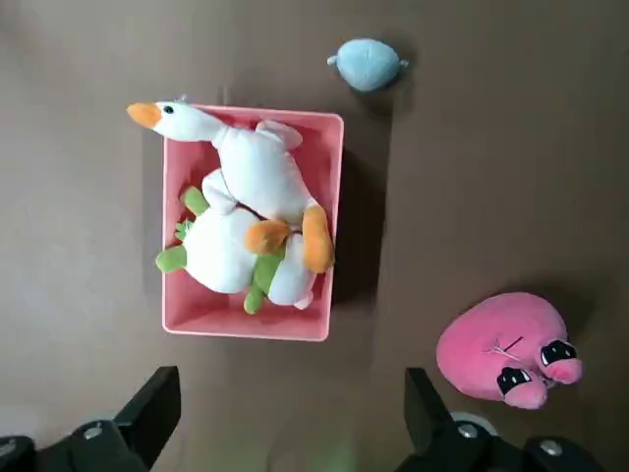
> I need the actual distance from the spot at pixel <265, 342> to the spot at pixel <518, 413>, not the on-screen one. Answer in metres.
0.466 m or so.
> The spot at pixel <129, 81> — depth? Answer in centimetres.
Approximately 59.7 cm.
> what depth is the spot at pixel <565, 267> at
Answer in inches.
I'd estimate 25.1 in.
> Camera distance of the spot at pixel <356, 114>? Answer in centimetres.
The depth is 60.4 cm.
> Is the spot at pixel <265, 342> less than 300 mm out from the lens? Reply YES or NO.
NO
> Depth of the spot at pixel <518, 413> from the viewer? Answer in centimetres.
It's 67.2 cm away.
